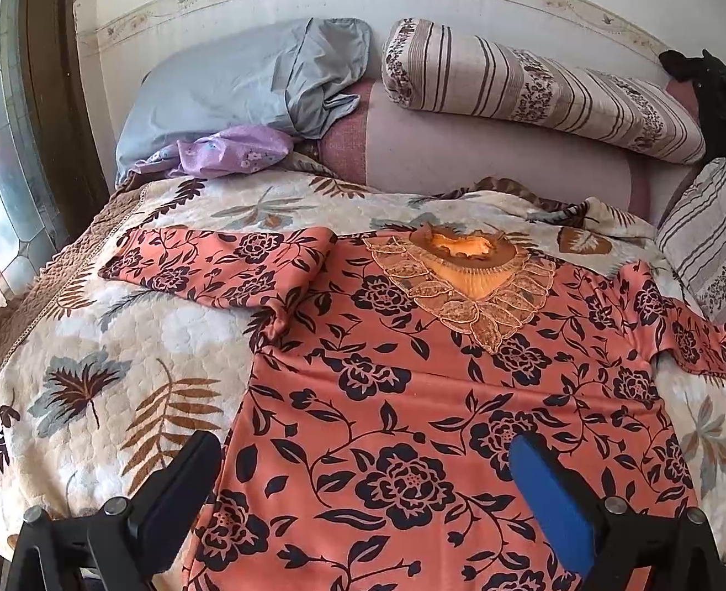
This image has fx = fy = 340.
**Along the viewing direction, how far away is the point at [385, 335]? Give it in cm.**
36.0

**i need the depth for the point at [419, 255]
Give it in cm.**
46.2

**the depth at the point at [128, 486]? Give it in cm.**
20.5

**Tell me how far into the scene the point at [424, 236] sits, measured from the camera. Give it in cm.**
49.4

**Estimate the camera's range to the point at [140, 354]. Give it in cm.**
32.3

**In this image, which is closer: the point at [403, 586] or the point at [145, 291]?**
point at [403, 586]

